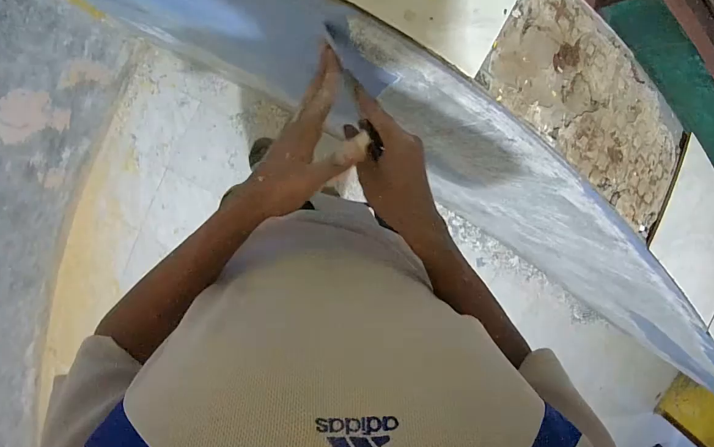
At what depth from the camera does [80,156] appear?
1.212 metres

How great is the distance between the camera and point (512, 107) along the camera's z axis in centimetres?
31.0

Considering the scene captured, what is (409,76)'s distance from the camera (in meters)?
0.365

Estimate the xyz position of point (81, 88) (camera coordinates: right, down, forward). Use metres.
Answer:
(-0.938, -0.488, 0.983)

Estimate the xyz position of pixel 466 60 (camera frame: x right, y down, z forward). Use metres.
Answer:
(0.093, -0.139, 0.289)

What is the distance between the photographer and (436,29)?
28.2cm

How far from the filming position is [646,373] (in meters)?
1.874

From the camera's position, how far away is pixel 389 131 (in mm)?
358

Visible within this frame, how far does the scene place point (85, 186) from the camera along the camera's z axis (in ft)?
4.399

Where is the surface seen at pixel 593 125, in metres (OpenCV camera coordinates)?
(0.245, -0.105, 0.326)

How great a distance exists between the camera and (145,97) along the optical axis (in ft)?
4.396

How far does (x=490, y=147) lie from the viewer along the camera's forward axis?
0.450 metres
